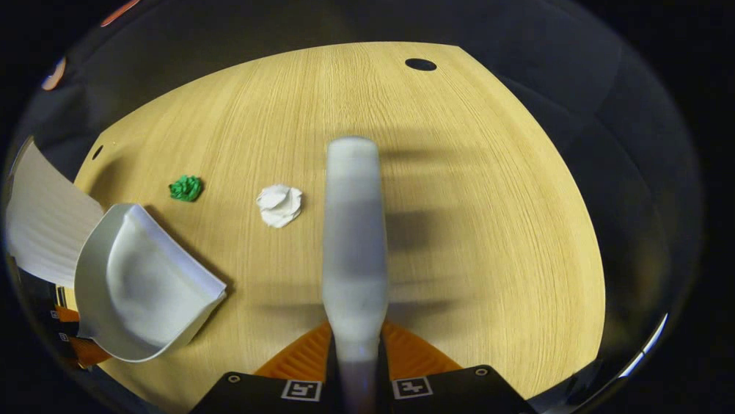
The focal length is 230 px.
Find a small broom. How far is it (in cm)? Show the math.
Position in the image: (355, 240)
Edge pixels: (322, 281), (387, 281)
Size in pixels = 387 - 322 = 65 px
Real size: about 3.3 cm
Depth = focal length * real size / size in pixels = 230 * 3.3 / 65 = 11.7 cm
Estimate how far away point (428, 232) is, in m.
0.185
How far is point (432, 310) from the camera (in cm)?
15.9
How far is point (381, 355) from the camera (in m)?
0.102
